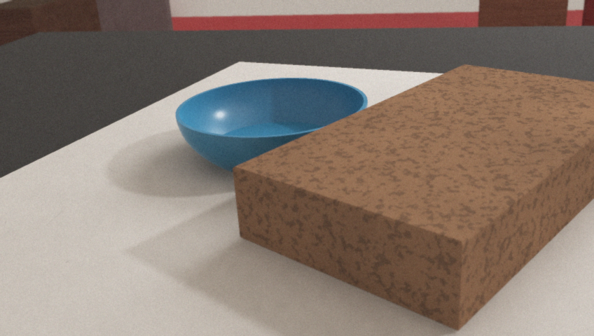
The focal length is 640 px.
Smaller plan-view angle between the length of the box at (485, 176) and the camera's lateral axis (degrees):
48
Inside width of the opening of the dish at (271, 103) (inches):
4.1
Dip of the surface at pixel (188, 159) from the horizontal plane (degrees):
0
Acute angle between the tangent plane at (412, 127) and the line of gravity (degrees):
90
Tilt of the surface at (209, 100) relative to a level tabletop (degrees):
78
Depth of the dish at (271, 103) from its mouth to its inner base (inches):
1.0
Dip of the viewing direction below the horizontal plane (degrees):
23
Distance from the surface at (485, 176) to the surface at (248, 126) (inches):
7.7
